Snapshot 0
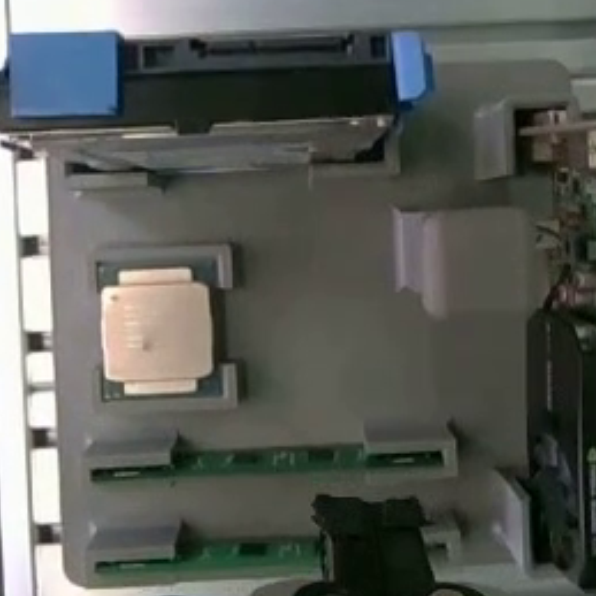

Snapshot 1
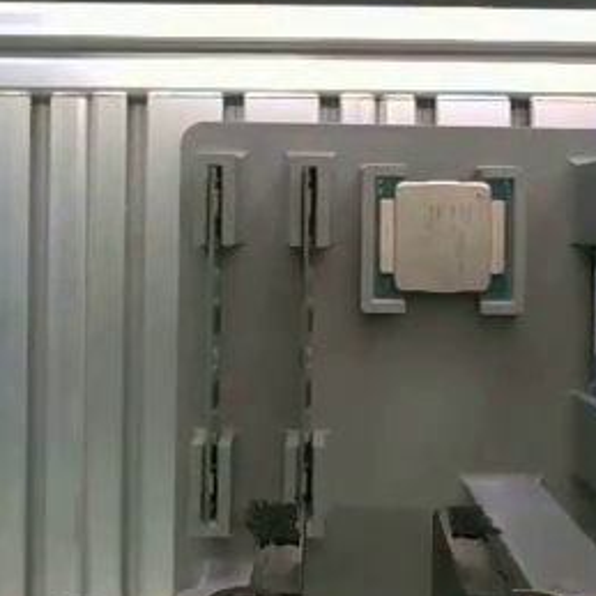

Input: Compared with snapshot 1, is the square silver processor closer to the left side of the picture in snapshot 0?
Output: Yes.
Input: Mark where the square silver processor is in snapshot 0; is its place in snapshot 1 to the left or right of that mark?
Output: Right.
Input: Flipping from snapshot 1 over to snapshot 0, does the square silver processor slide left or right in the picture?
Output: Left.
